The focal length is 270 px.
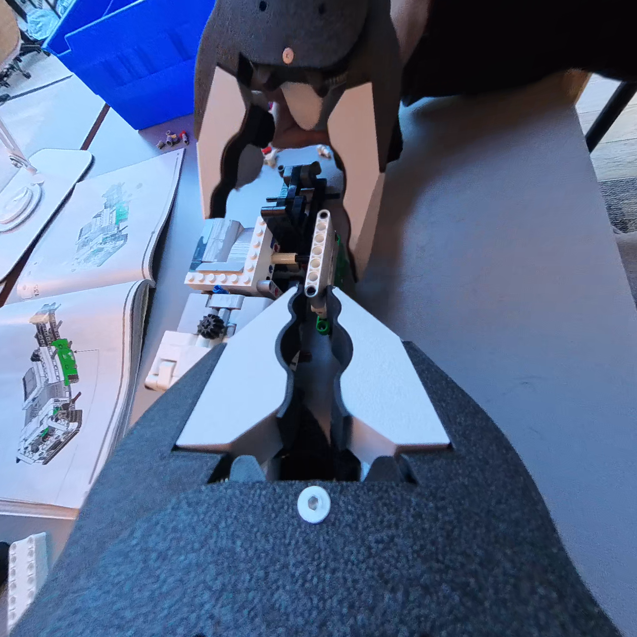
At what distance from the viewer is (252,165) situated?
8.04 inches

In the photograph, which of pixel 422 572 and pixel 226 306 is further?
pixel 226 306

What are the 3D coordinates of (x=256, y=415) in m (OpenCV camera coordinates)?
(-0.016, 0.025, 0.070)

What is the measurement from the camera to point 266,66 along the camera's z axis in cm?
14.1

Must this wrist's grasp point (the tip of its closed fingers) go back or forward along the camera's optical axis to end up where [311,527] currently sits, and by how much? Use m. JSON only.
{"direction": "back", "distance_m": 0.106}

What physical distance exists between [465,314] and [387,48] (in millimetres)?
148

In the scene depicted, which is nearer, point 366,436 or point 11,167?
point 366,436

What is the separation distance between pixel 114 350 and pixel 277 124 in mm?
225

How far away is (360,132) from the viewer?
14.1 centimetres

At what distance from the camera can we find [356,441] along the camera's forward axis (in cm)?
7.1

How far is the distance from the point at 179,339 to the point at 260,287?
5.4 centimetres

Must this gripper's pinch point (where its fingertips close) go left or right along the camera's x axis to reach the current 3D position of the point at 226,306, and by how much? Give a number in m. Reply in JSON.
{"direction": "left", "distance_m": 0.052}

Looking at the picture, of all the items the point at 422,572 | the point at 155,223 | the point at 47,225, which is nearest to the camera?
the point at 422,572

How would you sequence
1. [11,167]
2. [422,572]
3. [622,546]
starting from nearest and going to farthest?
[422,572] < [622,546] < [11,167]

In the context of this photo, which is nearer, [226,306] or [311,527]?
[311,527]

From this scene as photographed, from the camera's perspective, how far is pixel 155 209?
29.8 cm

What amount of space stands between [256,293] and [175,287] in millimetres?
138

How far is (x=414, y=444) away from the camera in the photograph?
6.4 centimetres

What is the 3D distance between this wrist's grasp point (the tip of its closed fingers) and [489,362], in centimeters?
11.1

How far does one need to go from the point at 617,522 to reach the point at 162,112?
557 millimetres

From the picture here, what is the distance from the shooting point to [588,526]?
12.6 cm

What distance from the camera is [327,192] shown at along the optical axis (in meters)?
0.242

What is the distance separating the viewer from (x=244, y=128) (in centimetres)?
15.6

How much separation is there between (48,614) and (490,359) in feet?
0.621

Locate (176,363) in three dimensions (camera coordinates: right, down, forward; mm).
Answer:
(-77, 24, 145)

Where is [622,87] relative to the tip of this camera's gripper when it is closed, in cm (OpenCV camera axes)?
(50.5, -37.0, 29.1)

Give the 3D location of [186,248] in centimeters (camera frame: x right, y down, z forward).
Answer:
(-13.2, -7.0, 26.8)
